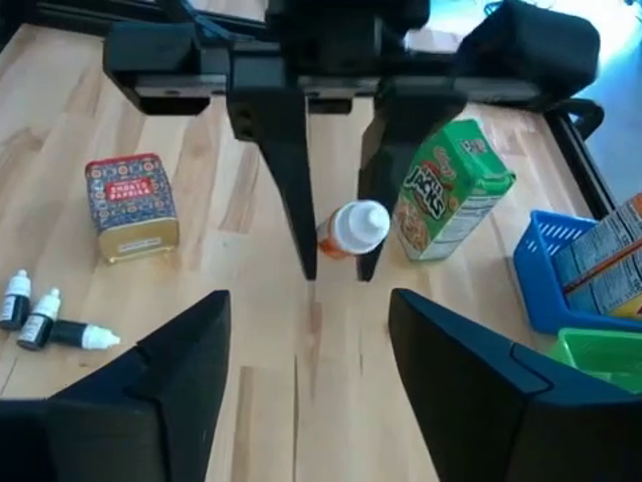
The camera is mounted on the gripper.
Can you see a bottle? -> Yep.
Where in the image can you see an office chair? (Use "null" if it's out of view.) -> null
